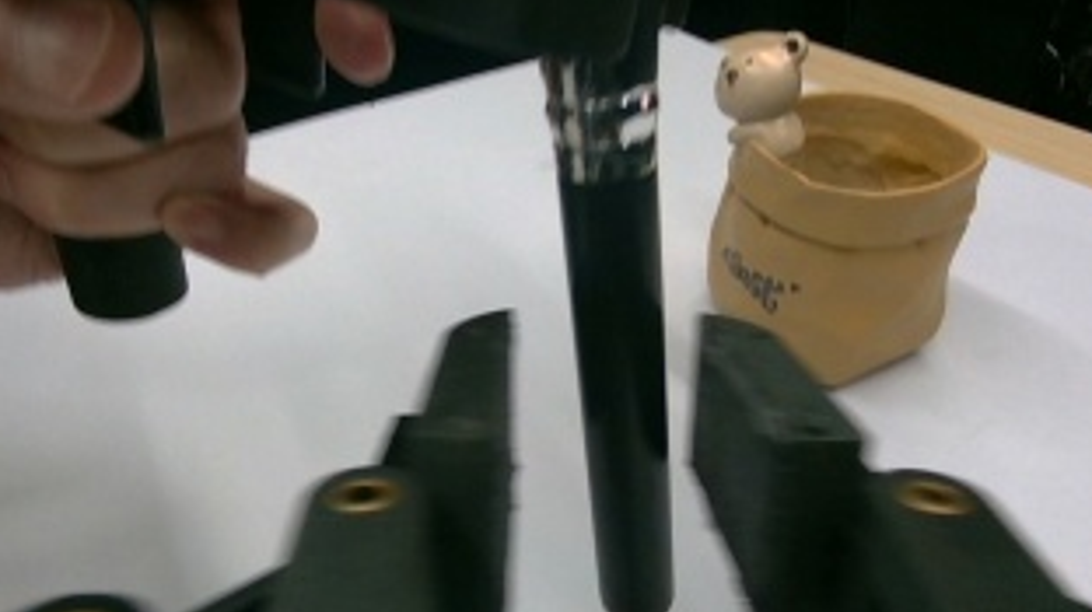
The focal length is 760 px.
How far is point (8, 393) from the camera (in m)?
0.298
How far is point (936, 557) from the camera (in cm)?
6.0
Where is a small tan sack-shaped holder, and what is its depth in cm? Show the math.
Pixel: (838, 225)
Edges: (723, 203), (945, 266)
Apparent size = √((945 - 723)² + (266 - 203)²) = 231 px
True size ≈ 7.2 cm
Distance = focal length · true size / apparent size = 760 · 7.2 / 231 = 23.7 cm
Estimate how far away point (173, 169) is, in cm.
14.1
